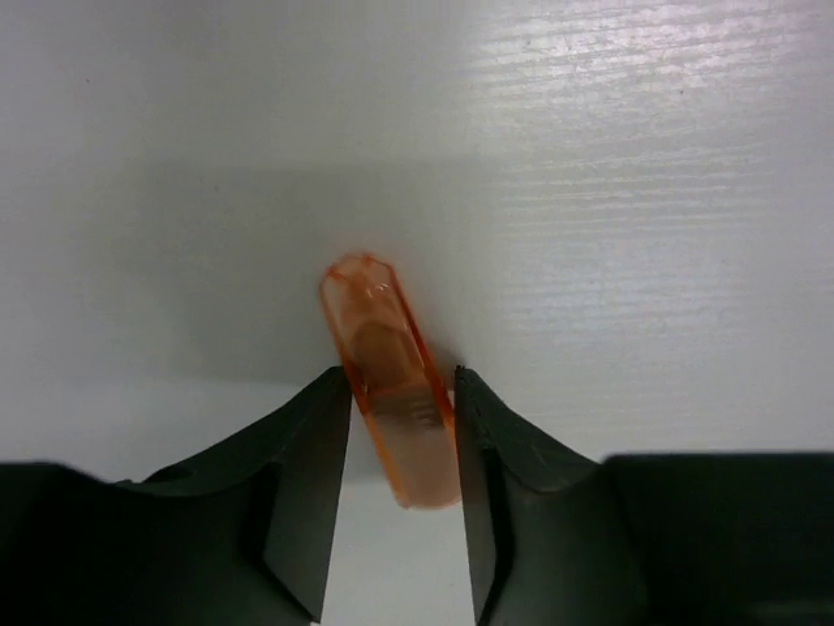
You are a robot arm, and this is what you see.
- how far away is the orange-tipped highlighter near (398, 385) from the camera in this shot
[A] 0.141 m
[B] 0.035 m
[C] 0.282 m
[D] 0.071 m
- A
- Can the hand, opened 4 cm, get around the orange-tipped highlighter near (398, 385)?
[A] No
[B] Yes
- B
